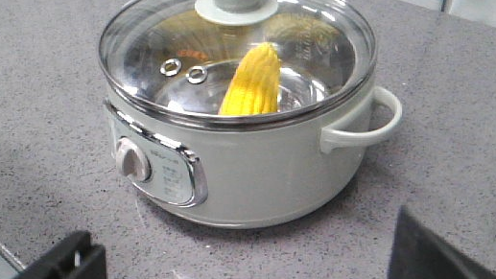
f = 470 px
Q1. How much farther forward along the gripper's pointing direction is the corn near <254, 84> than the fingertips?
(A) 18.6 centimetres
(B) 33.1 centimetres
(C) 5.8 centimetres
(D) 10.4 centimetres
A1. B

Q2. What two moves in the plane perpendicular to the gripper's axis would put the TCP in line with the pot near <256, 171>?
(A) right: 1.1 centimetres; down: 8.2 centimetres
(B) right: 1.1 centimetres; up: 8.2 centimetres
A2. A

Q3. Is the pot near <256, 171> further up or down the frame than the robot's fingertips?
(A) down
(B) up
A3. B

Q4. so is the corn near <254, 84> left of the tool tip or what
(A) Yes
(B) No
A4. B

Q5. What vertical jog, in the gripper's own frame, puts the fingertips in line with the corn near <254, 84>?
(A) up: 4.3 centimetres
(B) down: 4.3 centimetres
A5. B

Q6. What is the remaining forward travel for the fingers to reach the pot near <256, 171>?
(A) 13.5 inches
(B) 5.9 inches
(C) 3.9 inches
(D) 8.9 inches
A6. D

